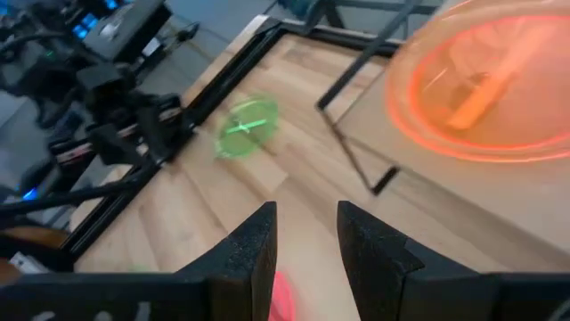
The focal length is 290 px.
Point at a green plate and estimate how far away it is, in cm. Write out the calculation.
Position in the image: (248, 128)
Opposite edges: (231, 157), (266, 98)
Apparent span = sqrt((266 - 231)^2 + (157 - 98)^2) = 69 px
Actual span: about 14.3 cm
Distance from the camera = focal length * actual span / apparent span = 290 * 14.3 / 69 = 60.1 cm
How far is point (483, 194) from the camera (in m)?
0.17
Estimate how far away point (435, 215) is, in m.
0.32
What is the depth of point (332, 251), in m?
0.36
